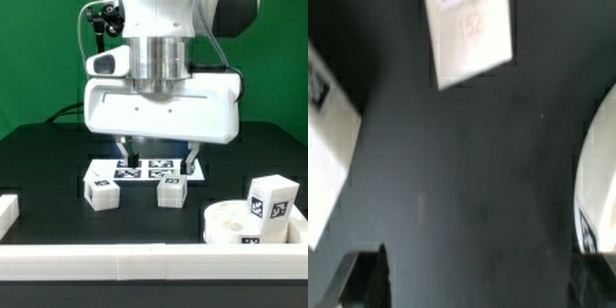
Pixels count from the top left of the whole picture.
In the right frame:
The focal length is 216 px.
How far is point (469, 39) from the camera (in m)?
0.10
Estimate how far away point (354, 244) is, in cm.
16.0
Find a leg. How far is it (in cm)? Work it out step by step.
Position in the image: (471, 39)
Edges: (433, 45), (512, 38)
Size in the image = sqrt((512 - 433)**2 + (45 - 38)**2) = 79 px
Actual size ~ 3.7 cm
Depth = focal length * actual size / size in the image = 216 * 3.7 / 79 = 10.1 cm
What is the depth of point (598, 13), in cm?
13.0
